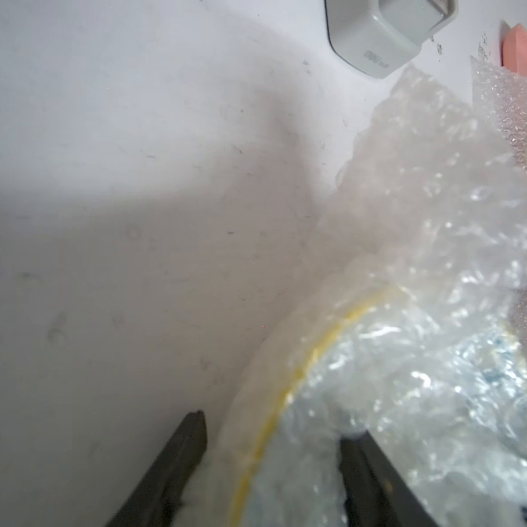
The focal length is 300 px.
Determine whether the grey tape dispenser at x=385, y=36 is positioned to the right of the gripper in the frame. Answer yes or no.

yes

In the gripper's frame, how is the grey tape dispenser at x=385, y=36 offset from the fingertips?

5.5 cm to the right, 11.2 cm up and 10.5 cm forward

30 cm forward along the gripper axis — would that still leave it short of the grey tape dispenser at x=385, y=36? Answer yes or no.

no

